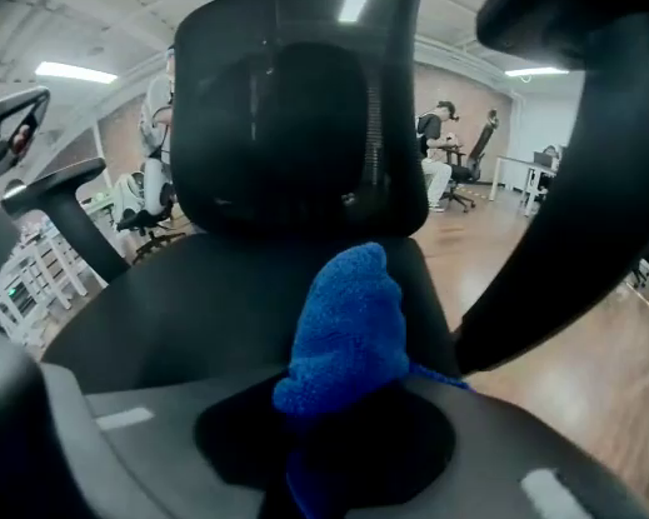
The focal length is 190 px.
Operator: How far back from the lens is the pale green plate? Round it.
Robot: no pale green plate in this image
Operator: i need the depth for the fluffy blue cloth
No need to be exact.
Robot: 75 millimeters
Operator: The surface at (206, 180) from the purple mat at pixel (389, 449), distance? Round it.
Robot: not found
